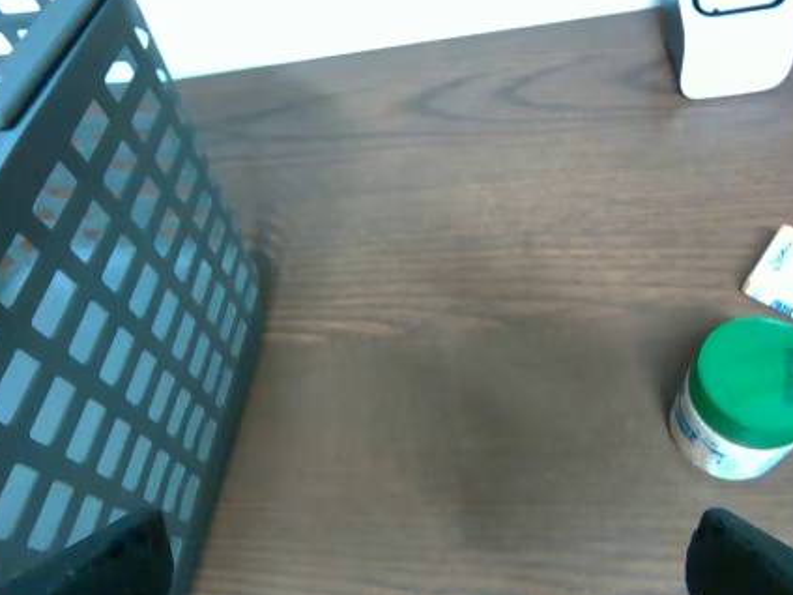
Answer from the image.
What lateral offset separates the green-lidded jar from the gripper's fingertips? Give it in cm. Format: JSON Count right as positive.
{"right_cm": 16.5}

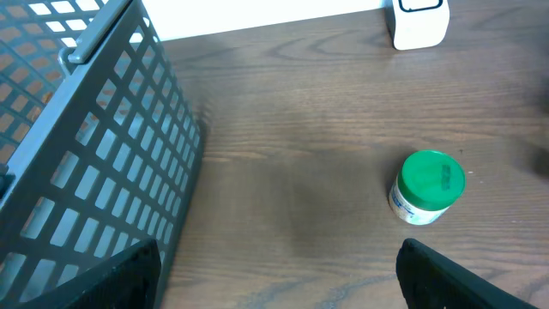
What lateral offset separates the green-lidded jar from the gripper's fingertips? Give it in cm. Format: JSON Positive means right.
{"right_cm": 16.2}

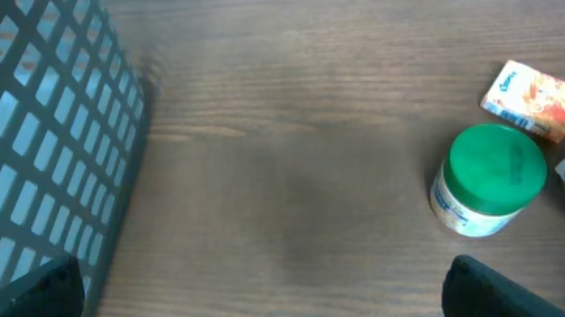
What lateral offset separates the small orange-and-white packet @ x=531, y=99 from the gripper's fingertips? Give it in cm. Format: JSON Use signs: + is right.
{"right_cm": 25.1}

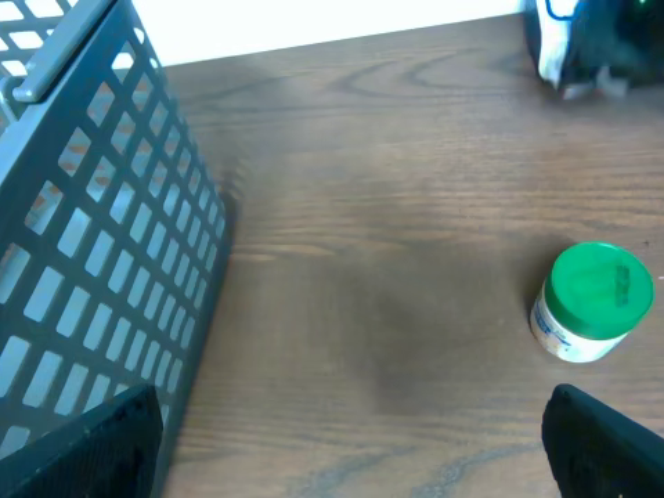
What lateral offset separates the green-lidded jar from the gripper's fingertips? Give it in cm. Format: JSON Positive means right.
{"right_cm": 16.2}

